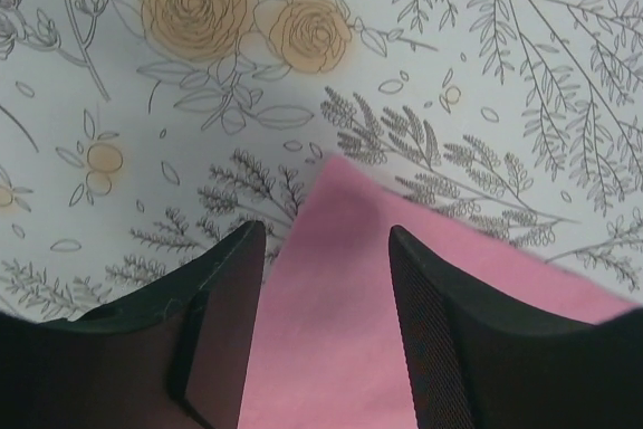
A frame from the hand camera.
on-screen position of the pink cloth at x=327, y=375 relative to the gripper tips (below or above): Below.
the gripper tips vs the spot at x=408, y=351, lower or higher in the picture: Higher.
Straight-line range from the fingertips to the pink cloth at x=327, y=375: 0.075 m.
